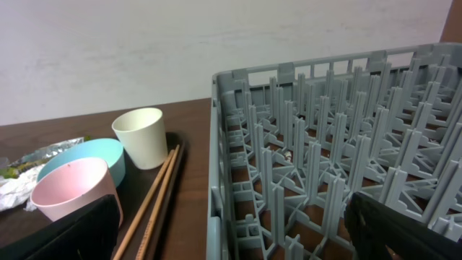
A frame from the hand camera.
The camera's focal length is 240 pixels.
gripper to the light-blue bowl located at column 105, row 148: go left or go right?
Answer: Left, I think.
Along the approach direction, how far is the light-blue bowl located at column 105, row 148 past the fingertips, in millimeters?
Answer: The light-blue bowl located at column 105, row 148: 265 millimeters.
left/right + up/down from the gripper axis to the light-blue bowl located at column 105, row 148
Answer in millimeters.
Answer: The gripper should go 207 millimeters left and 119 millimeters down.
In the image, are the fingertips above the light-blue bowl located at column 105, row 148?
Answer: No.
